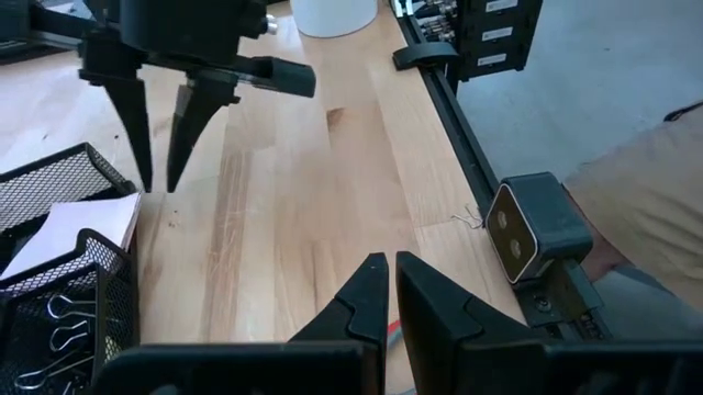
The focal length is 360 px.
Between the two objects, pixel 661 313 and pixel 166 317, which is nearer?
pixel 166 317

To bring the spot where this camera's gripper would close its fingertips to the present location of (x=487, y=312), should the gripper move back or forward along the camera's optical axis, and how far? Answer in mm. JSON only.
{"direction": "back", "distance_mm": 43}

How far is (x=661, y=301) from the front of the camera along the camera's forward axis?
836 mm

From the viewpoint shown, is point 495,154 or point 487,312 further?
point 495,154

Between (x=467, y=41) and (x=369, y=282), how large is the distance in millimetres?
544

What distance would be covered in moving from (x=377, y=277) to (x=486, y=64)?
0.57m

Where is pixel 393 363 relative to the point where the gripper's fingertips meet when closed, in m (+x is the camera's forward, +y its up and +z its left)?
(0.073, -0.065, -0.010)

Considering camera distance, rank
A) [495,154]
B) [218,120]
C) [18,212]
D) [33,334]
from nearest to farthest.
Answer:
[33,334] → [18,212] → [218,120] → [495,154]

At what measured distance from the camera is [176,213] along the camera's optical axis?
0.27 metres

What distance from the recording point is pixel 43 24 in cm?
17.7

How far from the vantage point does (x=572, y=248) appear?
0.16 m

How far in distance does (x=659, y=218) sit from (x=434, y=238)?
41.2 centimetres

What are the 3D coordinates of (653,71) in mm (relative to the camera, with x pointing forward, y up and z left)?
(1370, 506, -1162)

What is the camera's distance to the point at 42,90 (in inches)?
16.74

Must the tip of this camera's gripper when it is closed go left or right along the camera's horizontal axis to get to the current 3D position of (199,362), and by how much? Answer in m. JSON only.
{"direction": "left", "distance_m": 0.025}

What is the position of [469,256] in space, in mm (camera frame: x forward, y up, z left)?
(212, -33, -69)

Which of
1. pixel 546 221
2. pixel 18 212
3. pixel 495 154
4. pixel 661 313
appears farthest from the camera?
pixel 495 154

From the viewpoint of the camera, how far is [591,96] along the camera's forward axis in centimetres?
134.2

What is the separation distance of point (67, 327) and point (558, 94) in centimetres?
159.0

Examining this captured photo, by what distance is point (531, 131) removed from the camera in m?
1.28

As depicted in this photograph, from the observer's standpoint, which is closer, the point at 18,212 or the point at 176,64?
the point at 176,64

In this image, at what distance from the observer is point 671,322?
31.66 inches

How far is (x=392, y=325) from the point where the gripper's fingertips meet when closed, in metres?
0.10

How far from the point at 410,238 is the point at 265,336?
104 mm

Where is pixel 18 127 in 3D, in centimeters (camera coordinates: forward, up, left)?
(38.2, 8.0, 36.5)

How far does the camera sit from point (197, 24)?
0.16 m

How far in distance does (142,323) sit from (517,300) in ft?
0.73
